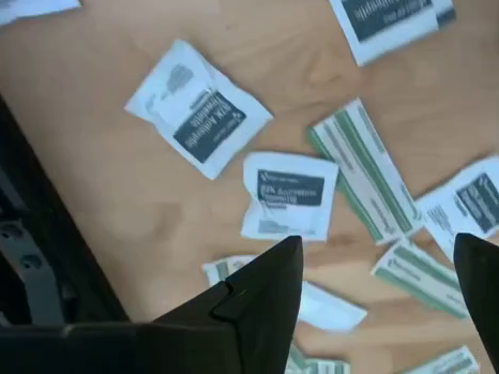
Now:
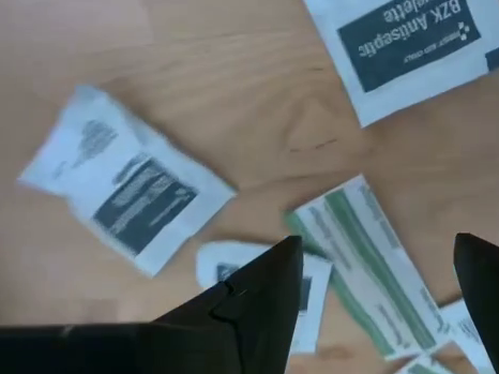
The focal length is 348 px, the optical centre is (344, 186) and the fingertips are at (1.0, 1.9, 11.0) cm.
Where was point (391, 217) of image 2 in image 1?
[379, 130]
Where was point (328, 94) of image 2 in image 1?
[335, 45]
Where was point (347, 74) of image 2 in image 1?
[348, 30]
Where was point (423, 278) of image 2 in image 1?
[402, 176]
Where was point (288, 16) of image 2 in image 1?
out of view
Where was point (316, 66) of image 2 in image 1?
[327, 26]
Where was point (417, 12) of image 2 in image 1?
out of view
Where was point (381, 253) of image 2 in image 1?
[373, 157]
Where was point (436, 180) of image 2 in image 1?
[408, 103]
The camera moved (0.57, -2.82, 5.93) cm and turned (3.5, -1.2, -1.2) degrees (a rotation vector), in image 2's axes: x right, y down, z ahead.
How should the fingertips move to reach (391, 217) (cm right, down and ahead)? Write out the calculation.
In image 1: (379, 130)
Lens distortion: small
Corrected for the turn = (379, 130) rotated by (-3.5, 1.2, 1.2) degrees = (387, 152)
Disparity in y = 152 − 217 = -65 px
Pixels from centre = 152 − 186 = -34 px
Depth = (focal length × move down − pixels from centre × move ahead) / disparity = (348 × (-2.82) − (-34) × 5.93) / (-65) = (-981.36 − (-201.62)) / (-65) = -779.74 / (-65) = 12.0 cm
Right of the camera = (x − centre x) × depth / focal length = (391 − 344) × 12.0 / 348 = 1.6 cm
Down from the camera = (y − centre y) × depth / focal length = (217 − 186) × 12.0 / 348 = 1.1 cm
Offset = (right, down, depth) − fingertips = (1.6, 1.1, 12.0) − (1.0, 1.9, 11.0) = (0.6, -0.8, 1.0) cm
Would closing now pinch that exact spot? maybe
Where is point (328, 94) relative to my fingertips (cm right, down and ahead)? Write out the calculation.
In image 1: (335, 45)
Lens distortion: small
Corrected for the turn = (335, 45) rotated by (-3.5, 1.2, 1.2) degrees = (345, 69)
Disparity in y = 69 − 94 = -25 px
Pixels from centre = 69 − 186 = -117 px
Depth = (focal length × move down − pixels from centre × move ahead) / disparity = (348 × (-2.82) − (-117) × 5.93) / (-25) = (-981.36 − (-693.81)) / (-25) = -287.55 / (-25) = 11.5 cm
Right of the camera = (x − centre x) × depth / focal length = (328 − 344) × 11.5 / 348 = -0.5 cm
Down from the camera = (y − centre y) × depth / focal length = (94 − 186) × 11.5 / 348 = -3.0 cm
Offset = (right, down, depth) − fingertips = (-0.5, -3.0, 11.5) − (1.0, 1.9, 11.0) = (-1.5, -4.9, 0.5) cm
Would closing now pinch that exact spot? no
